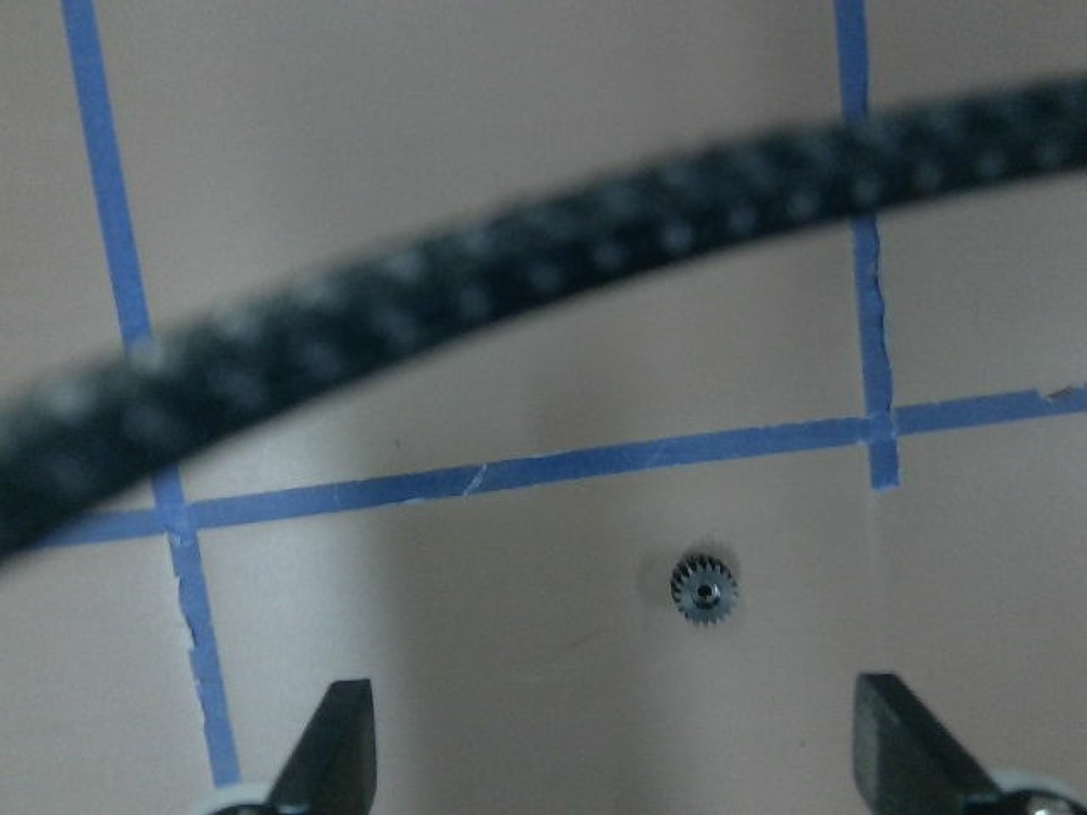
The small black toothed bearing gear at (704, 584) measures 25 mm across.
